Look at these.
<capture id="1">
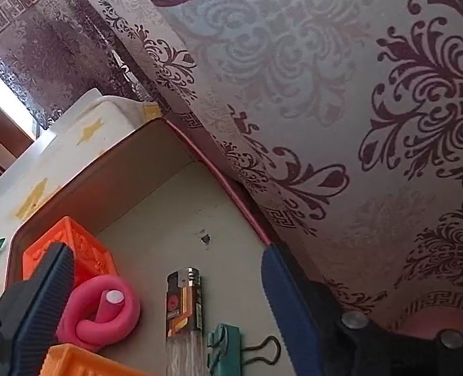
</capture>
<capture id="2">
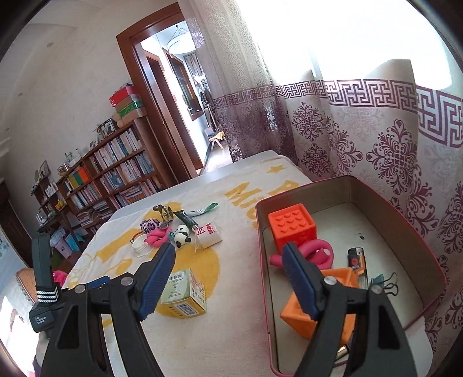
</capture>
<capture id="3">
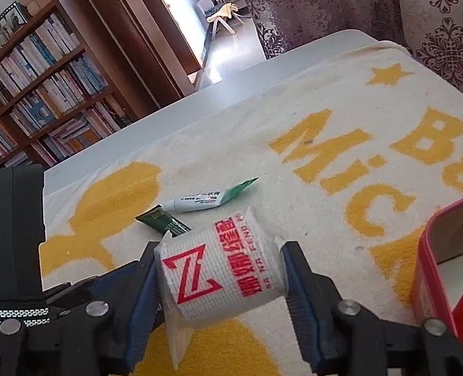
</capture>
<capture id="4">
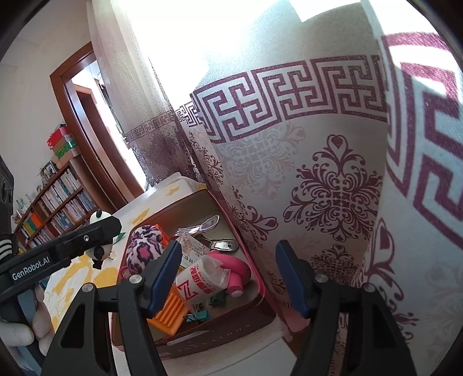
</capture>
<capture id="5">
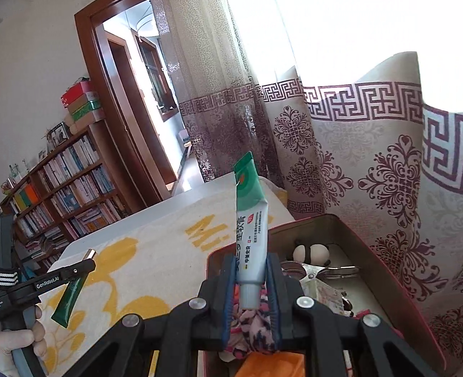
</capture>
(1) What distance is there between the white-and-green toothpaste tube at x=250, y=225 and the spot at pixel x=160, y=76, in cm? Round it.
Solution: 424
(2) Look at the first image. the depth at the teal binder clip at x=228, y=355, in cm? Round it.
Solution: 17
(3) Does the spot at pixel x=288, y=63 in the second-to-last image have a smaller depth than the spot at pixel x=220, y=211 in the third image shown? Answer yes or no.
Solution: yes
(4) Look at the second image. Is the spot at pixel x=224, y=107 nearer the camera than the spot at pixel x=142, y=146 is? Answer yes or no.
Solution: yes
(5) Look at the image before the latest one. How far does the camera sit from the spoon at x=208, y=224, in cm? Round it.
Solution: 23
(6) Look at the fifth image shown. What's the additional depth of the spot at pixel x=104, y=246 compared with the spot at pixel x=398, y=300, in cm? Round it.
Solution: 42
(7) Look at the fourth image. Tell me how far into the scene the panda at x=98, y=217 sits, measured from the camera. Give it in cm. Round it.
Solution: 13
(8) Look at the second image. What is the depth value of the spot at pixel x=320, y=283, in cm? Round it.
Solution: 7
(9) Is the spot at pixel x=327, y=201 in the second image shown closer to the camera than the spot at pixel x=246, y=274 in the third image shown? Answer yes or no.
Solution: no
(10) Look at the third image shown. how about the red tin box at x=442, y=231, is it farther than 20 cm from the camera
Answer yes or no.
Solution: no
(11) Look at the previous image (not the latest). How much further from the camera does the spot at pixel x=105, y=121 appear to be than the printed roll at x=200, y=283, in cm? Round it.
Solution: 199
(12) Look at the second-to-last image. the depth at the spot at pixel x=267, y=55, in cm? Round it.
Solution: 10
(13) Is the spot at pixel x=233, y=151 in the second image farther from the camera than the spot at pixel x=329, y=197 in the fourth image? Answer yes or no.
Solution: yes
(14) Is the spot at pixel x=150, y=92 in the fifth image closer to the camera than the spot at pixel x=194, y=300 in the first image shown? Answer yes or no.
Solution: no
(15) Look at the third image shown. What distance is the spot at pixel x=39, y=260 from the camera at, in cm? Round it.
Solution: 11
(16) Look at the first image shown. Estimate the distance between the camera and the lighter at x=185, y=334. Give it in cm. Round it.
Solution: 19
